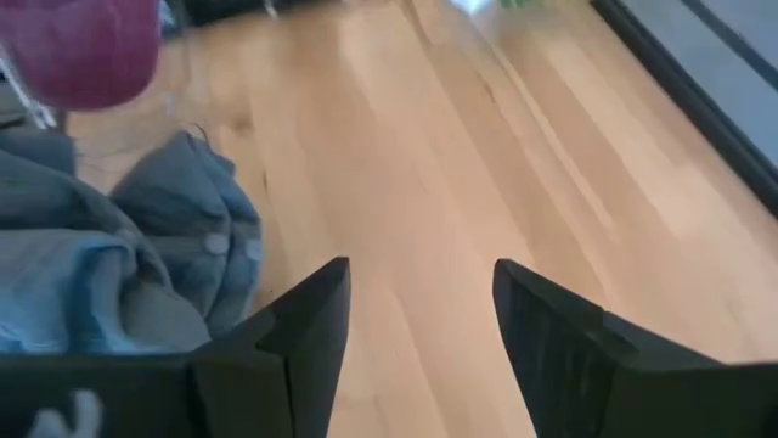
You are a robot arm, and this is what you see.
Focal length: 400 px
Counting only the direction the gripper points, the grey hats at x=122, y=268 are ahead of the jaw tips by 10 cm.
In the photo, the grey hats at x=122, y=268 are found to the left of the gripper.
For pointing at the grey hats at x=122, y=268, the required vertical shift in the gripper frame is down.
